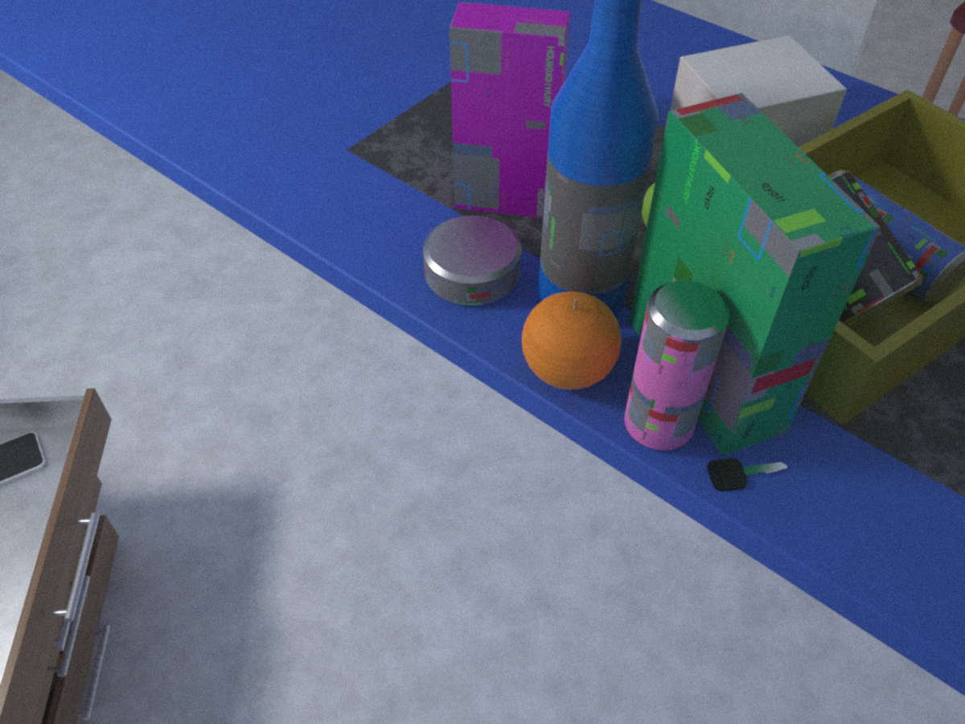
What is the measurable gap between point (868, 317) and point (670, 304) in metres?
0.27

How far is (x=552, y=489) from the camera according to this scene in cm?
169.8

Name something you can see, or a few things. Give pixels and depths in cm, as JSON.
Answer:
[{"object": "can", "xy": [675, 363], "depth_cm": 58.2}]

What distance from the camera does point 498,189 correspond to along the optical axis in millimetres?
814

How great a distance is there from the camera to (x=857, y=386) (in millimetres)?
647

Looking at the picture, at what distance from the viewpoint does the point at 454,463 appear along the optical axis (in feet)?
5.69

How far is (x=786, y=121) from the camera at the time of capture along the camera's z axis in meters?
0.85

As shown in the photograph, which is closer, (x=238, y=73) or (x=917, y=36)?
(x=238, y=73)

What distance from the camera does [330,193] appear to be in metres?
0.85

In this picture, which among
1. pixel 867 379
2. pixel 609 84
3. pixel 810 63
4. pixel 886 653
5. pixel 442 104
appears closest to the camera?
pixel 609 84

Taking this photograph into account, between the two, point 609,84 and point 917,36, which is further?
point 917,36

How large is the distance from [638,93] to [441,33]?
20.52 inches

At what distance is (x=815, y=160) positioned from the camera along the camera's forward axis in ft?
2.60

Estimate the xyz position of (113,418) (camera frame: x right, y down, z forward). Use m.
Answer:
(-0.755, 0.116, 1.805)

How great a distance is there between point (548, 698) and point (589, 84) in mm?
1129

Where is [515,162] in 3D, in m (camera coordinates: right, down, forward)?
(0.030, -0.178, 0.787)

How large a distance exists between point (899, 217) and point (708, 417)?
26.1cm

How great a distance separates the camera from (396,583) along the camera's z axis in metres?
1.57
